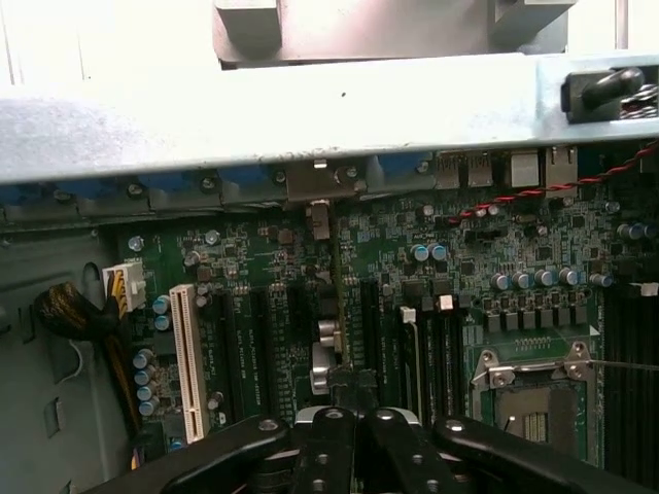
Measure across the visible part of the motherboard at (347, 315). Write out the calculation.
True size ≈ 27.4 cm
Opposite edges: (130, 324), (603, 305)
Size in the image = sqrt((603 - 130)^2 + (324 - 305)^2) = 473 px
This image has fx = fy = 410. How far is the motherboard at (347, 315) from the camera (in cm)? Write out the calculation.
Distance from the camera = focal length * true size / size in the image = 410 * 27.4 / 473 = 23.8 cm
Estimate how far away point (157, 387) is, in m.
0.23
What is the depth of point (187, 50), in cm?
23.0
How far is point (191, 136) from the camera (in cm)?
7.3
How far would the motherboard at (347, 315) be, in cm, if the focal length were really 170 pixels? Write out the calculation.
Distance from the camera = focal length * true size / size in the image = 170 * 27.4 / 473 = 9.8 cm
